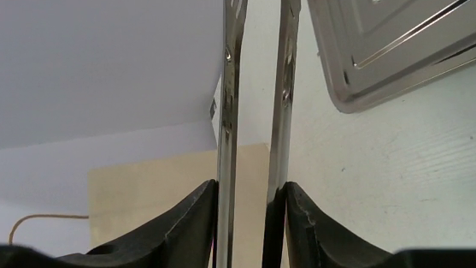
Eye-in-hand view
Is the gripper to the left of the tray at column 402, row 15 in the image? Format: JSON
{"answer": true}

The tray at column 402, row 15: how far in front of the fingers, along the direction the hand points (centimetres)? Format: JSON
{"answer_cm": 17.0}

